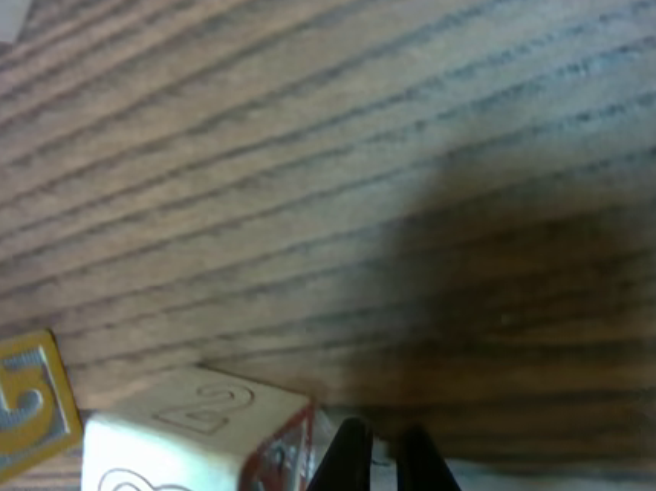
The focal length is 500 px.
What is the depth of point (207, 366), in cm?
11.3
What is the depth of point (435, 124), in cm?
9.4
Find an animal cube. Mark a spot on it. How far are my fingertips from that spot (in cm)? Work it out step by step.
Where the fingertips would meet: pixel (398, 448), depth ≈ 9.5 cm
Animal cube: pixel (194, 476), depth ≈ 8.0 cm
Forward = object depth - fingertip depth = 8.0 - 9.5 = -1.5 cm
Right of the fingertips ≈ -3.3 cm
Down from the fingertips ≈ -0.1 cm
Distance = sqrt(forward^2 + right^2 + down^2) = sqrt((-1.5)^2 + (-3.3)^2 + (-0.1)^2) = 3.6 cm
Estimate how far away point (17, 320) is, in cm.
12.5
